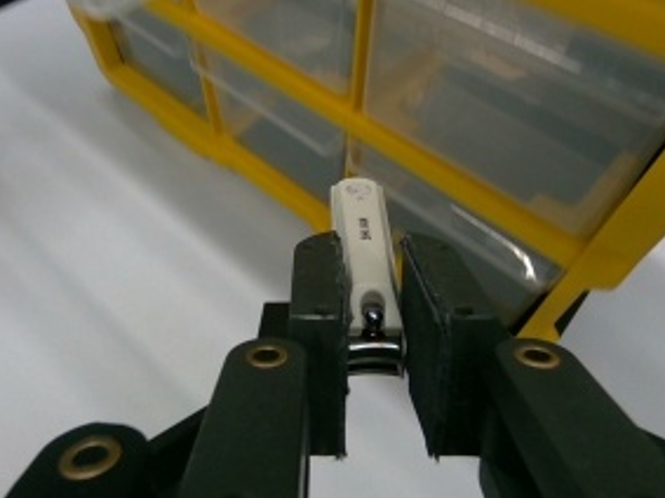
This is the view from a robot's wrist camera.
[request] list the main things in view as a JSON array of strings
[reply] ["black gripper", "nail clipper", "yellow-framed unit with clear drawers", "white surface"]
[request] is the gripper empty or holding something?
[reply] holding something
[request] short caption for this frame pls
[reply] Nail clipper between gripper jaws beside a yellow-framed drawer unit
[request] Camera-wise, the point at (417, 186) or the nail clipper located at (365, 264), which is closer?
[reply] The nail clipper located at (365, 264).
